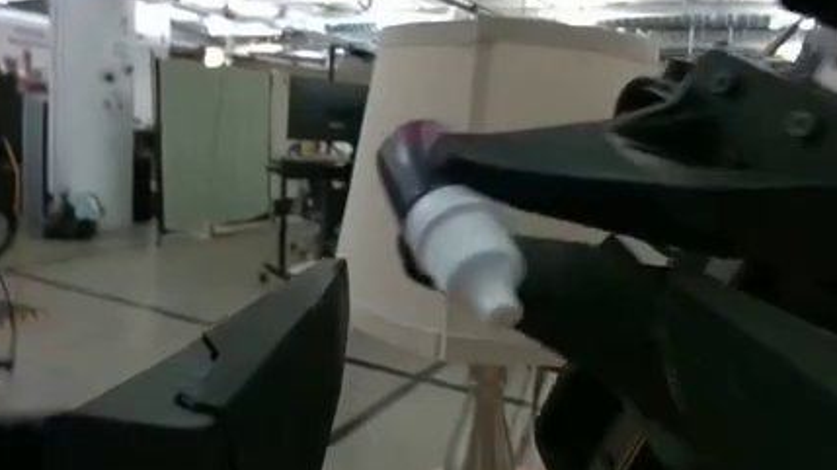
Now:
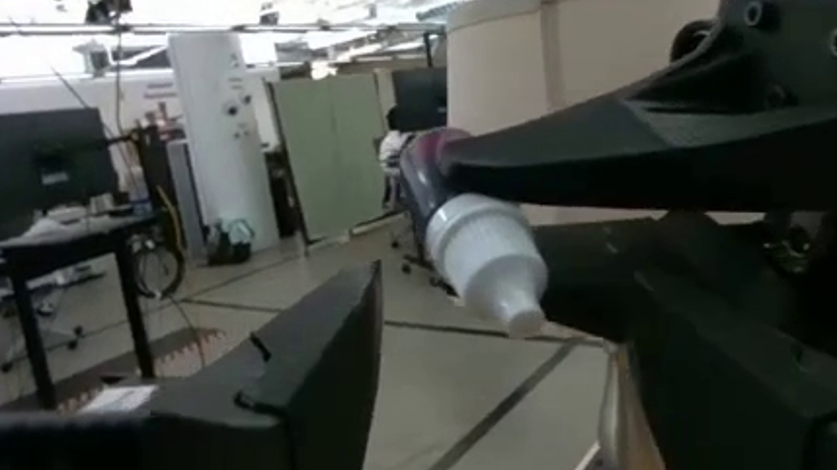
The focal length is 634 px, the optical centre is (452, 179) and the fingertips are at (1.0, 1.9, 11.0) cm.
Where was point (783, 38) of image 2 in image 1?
[743, 109]
